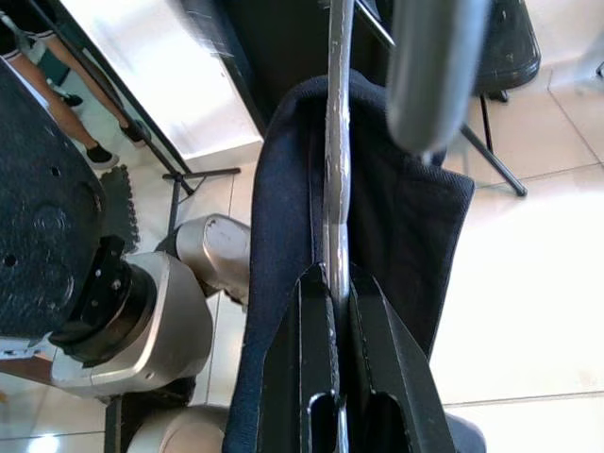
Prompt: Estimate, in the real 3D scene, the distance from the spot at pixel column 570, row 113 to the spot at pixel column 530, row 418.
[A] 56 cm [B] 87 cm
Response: B

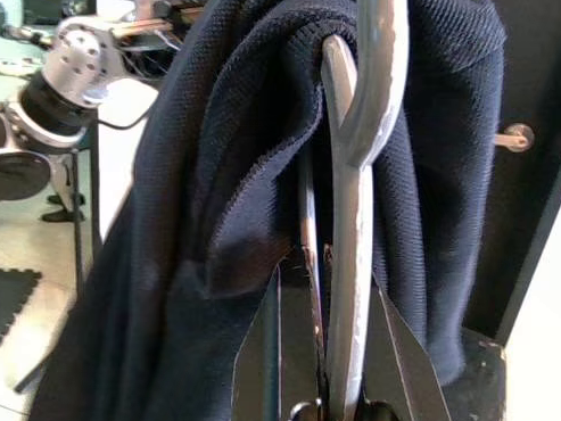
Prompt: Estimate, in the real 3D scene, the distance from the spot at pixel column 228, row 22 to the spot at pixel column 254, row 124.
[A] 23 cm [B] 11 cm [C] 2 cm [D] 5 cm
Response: C

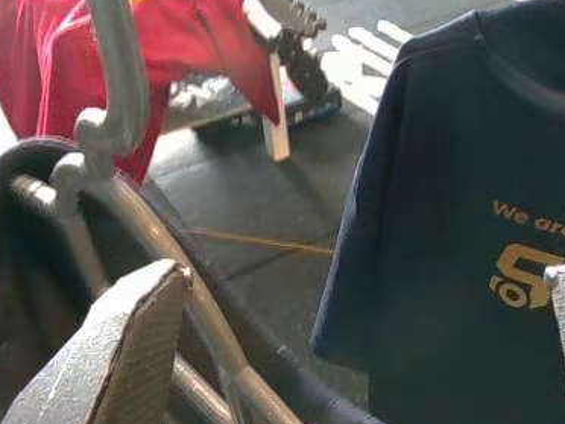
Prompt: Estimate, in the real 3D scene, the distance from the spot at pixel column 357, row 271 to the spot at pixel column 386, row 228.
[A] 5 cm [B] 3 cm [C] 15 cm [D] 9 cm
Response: A

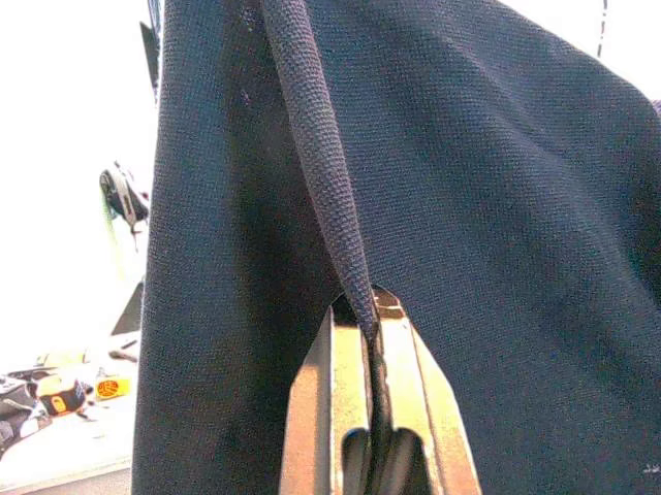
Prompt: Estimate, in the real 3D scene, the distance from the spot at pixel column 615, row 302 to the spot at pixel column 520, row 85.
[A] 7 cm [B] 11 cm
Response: A

